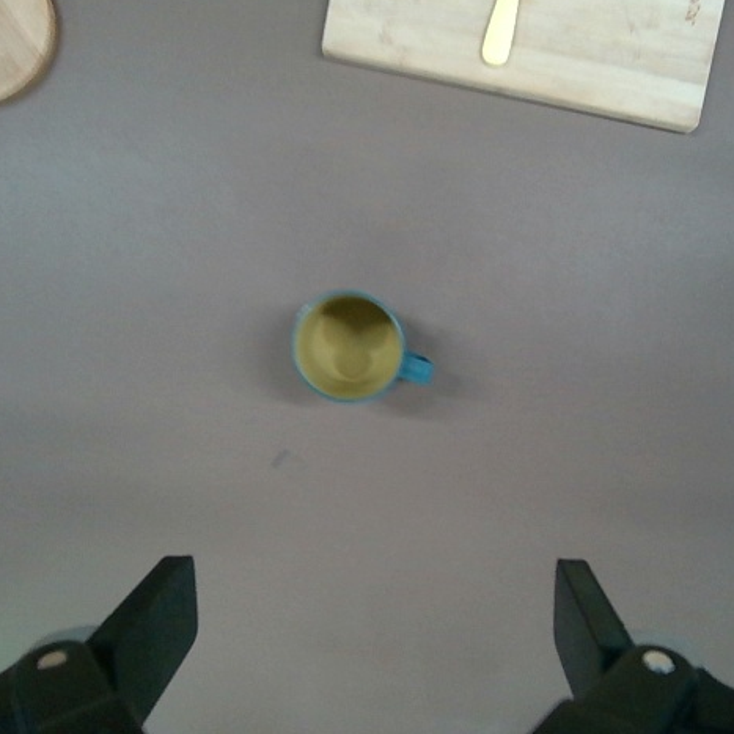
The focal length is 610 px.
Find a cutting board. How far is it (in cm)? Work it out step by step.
Pixel: (620, 49)
Edges: (326, 55), (712, 55)
Apparent size = 712 - 326 = 386 px
Physical size ≈ 33.2 cm
Depth = focal length · physical size / apparent size = 610 · 33.2 / 386 = 52.5 cm
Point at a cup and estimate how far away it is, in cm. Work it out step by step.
Pixel: (351, 355)
Edges: (314, 300), (383, 392)
Apparent size = √((383 - 314)² + (392 - 300)²) = 115 px
Physical size ≈ 9.3 cm
Depth = focal length · physical size / apparent size = 610 · 9.3 / 115 = 49.3 cm
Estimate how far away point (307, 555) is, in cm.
55.5
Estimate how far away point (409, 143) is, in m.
0.532
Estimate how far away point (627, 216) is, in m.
0.545
